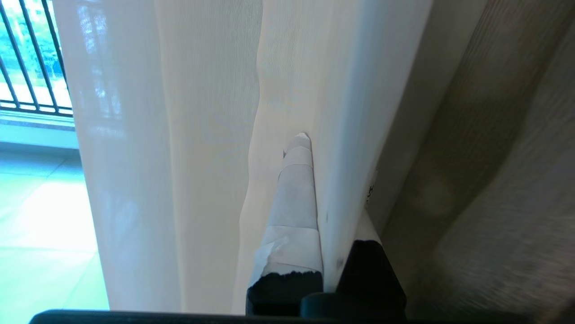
From the viewpoint of this photo, pixel [15, 234] is 1.54 metres away.
The depth of pixel [85, 257] is 1.50 metres.
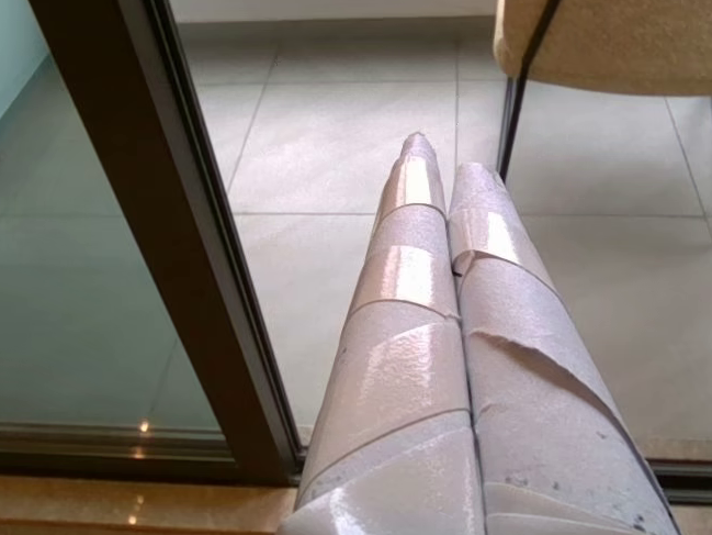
From the viewpoint of this photo, pixel [444, 126] is 1.97 metres away.
The depth of pixel [89, 431] is 1.24 metres.
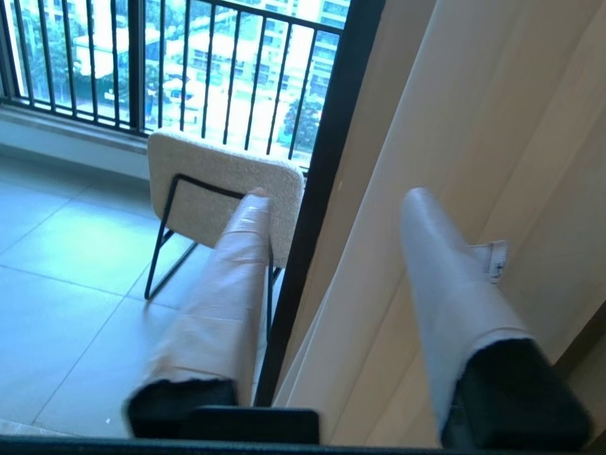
From the viewpoint of this photo, pixel [59, 357] is 1.41 metres away.
The depth of pixel [184, 39] is 2.02 metres.
